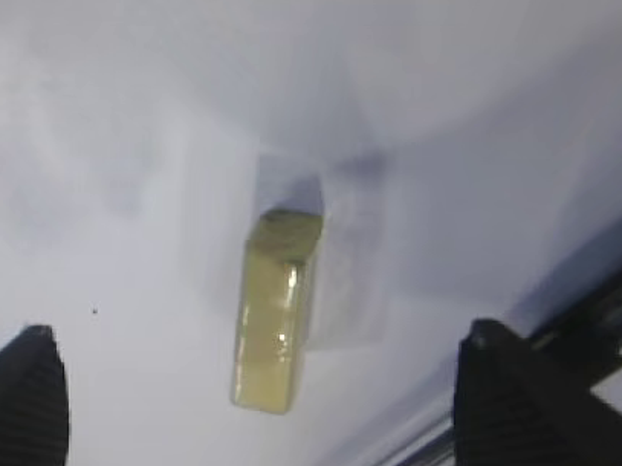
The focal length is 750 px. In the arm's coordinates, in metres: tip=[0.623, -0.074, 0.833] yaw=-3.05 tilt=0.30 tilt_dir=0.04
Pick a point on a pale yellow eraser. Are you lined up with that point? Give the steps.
Pale yellow eraser: at (278, 262)
Going straight down, the gripper lands at: (275, 303)
Offset right in the image ≈ 0.001 m
Offset up in the image ≈ 0.008 m
Image right, in the arm's axes = (cos(yaw), sin(yaw)) = (cos(-3.05), sin(-3.05)) = (-0.996, -0.091)
Image up, in the arm's axes = (-sin(yaw), cos(yaw)) = (0.091, -0.996)
Move = offset right × image right + offset up × image up = 0.001 × (-0.996, -0.091) + 0.008 × (0.091, -0.996) = (0.000, -0.008) m
Goal = tip + move = (0.623, -0.074) + (0.000, -0.008) = (0.623, -0.082) m
Length of the move = √(0.000² + (-0.008)²) = 0.008 m
Lined up (within 0.02 m)? 0.008 < 0.02, so yes
